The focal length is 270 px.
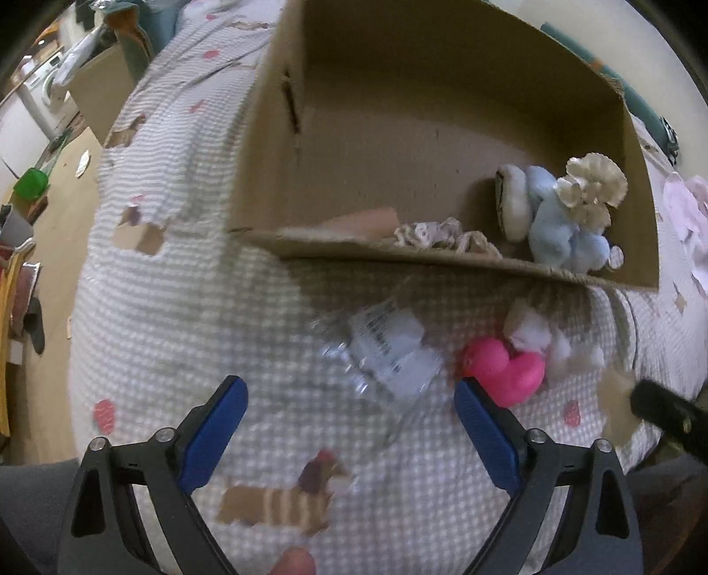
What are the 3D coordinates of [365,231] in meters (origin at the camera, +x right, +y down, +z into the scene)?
(0.009, -0.043, 0.166)

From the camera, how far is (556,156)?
7.50 inches

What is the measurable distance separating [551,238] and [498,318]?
64 mm

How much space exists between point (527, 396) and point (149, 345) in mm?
222

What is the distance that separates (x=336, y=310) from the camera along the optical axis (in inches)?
5.72

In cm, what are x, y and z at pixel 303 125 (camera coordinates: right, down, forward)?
(-3.5, -13.1, 17.1)

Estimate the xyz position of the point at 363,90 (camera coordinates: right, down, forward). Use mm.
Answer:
(10, -170, 173)

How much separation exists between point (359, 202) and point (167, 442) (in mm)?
169

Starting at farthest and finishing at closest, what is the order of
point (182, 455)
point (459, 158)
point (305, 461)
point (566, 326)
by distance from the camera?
1. point (459, 158)
2. point (566, 326)
3. point (305, 461)
4. point (182, 455)

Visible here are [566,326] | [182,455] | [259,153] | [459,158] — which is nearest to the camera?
[182,455]

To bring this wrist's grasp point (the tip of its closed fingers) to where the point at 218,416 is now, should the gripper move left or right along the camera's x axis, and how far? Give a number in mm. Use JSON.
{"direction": "left", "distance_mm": 47}

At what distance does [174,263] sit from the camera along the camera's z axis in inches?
5.83

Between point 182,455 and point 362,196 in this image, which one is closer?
point 182,455

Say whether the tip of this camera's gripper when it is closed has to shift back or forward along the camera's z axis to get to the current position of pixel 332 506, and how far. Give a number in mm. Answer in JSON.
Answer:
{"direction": "back", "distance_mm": 19}

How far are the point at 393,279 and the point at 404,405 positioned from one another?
0.071 meters

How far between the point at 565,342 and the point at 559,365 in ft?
0.049

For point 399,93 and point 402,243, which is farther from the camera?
point 399,93

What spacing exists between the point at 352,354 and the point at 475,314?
0.260ft

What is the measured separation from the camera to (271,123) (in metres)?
0.097

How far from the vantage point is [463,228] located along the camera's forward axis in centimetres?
18.0

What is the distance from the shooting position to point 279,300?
144mm

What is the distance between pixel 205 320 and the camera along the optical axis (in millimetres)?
139

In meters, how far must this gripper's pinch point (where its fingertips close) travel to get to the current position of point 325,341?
0.022

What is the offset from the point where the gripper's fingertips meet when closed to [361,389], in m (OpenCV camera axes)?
(0.006, 0.012, 0.008)

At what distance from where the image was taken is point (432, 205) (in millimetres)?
180

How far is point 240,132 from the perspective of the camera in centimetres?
19.4
